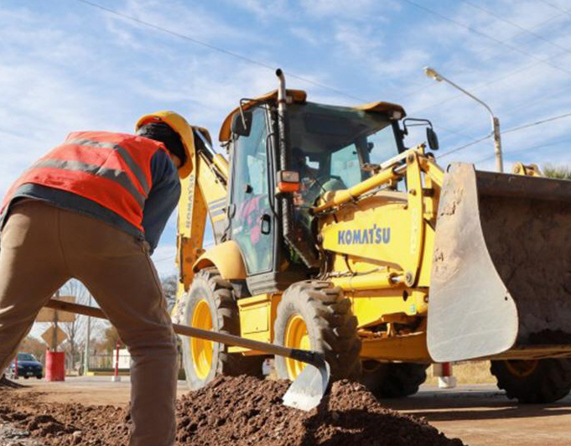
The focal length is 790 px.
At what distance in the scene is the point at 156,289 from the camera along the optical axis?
10.4 feet

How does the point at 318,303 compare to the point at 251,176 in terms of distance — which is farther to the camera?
the point at 251,176

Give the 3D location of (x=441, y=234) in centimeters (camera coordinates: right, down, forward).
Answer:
(106, 8, 537)

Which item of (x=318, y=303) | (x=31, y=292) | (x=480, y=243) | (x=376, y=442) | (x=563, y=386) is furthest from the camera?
(x=563, y=386)

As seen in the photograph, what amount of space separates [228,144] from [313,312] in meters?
3.63

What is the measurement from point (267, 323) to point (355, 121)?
2398 mm

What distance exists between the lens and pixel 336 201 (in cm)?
756

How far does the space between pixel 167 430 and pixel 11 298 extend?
799mm

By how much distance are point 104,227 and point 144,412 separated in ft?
2.41

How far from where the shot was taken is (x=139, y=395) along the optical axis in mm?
3103

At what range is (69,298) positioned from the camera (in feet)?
81.0

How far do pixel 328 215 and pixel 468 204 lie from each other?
2.78 m

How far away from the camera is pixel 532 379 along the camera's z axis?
8.39 metres

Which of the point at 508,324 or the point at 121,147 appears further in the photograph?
the point at 508,324

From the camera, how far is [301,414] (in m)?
4.49

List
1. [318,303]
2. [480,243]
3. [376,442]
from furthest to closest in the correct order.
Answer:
[318,303]
[480,243]
[376,442]

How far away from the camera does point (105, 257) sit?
305 cm

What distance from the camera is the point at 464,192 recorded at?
5.19 meters

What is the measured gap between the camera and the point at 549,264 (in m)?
5.50

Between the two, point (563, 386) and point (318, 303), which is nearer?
point (318, 303)

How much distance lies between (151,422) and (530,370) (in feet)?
20.6

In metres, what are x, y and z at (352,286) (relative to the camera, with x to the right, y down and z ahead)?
(0.62, 0.58, 7.31)

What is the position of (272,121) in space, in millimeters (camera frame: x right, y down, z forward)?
(-129, -1036, 8116)
